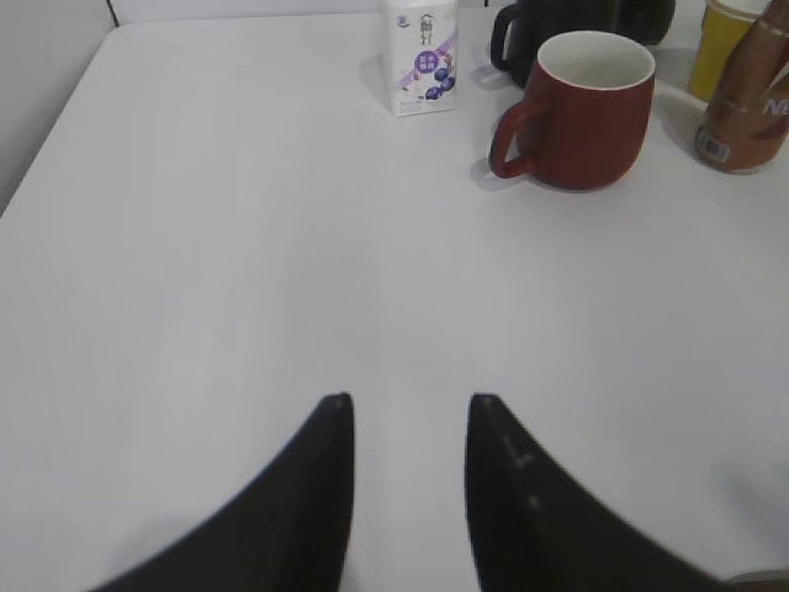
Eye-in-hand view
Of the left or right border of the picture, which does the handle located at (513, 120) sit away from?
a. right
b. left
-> b.
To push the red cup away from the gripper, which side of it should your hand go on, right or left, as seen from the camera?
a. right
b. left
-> b.
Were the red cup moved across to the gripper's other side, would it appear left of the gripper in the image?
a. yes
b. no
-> a.
